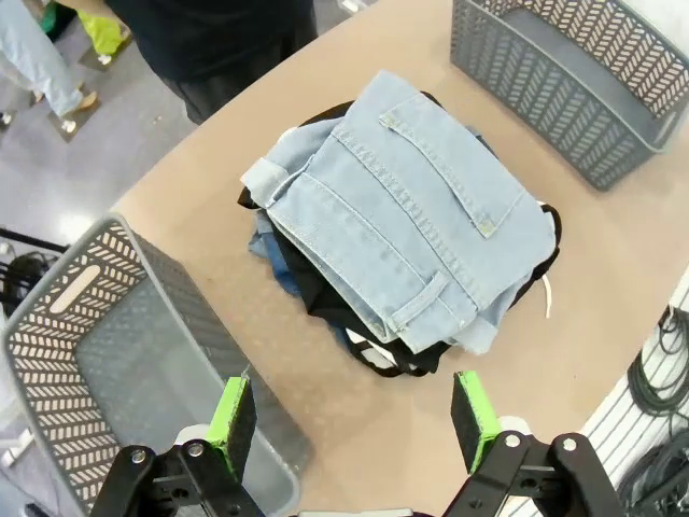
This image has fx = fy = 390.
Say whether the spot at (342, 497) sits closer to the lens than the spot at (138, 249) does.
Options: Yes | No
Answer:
No
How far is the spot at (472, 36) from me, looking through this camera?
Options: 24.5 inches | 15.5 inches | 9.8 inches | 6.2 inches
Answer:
15.5 inches
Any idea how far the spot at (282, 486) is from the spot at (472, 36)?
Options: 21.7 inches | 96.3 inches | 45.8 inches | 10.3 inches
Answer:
21.7 inches
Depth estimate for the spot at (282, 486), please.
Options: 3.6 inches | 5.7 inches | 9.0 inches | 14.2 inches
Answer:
14.2 inches
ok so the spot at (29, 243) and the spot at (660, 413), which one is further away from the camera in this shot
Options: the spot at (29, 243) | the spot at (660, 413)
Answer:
the spot at (29, 243)
